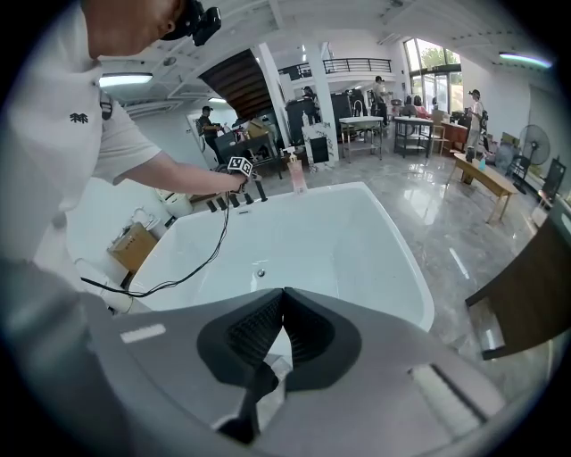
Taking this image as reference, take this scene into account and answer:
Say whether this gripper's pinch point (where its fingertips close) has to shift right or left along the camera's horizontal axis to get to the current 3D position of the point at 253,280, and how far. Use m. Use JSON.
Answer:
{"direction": "left", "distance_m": 0.228}

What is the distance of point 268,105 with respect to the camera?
3.32m

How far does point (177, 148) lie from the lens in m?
2.73

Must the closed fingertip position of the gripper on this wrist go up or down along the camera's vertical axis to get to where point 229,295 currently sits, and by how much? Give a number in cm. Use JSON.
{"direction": "down", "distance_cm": 47.8}

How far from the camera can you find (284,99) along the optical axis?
2.79m

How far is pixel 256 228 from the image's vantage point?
888 millimetres

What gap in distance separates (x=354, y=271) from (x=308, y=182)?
5.768 feet

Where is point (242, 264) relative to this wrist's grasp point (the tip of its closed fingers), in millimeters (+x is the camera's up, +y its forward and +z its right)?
(-284, 941, -349)

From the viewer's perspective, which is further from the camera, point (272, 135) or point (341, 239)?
point (272, 135)

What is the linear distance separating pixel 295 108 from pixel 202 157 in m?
3.17

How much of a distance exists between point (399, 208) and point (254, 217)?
1.48m

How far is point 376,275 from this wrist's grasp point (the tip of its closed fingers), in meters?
0.49

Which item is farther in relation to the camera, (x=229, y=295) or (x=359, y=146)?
(x=359, y=146)

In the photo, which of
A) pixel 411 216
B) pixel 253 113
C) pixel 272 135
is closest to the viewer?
pixel 411 216

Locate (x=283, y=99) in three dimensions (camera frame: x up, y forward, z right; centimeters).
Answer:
(321.6, 276.5, -6.6)

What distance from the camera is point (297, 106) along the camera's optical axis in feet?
6.94

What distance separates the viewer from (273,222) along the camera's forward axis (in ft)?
2.79

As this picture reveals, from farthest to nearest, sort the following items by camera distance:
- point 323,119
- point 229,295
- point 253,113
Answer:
point 253,113 > point 323,119 > point 229,295

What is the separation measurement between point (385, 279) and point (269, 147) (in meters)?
2.37

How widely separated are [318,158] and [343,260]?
198.0 centimetres

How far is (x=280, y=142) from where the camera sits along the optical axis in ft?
9.46

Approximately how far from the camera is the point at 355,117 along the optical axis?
2209mm

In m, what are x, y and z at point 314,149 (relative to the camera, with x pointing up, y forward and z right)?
(1.255, 2.095, 0.486)

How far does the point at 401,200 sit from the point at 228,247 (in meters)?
1.88

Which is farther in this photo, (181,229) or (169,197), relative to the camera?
(169,197)

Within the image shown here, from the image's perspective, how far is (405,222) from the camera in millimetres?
1054

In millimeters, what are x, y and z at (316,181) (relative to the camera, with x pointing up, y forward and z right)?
(671, 2080, 487)
